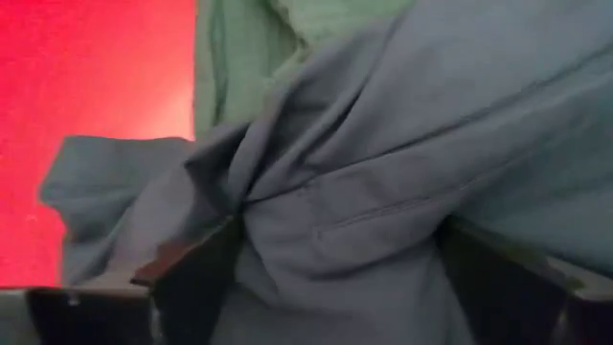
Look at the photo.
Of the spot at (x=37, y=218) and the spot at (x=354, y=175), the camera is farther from the spot at (x=37, y=218).
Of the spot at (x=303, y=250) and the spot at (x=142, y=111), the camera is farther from the spot at (x=142, y=111).
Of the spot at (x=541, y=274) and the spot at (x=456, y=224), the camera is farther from the spot at (x=456, y=224).
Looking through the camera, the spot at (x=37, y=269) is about 16.7 cm away.
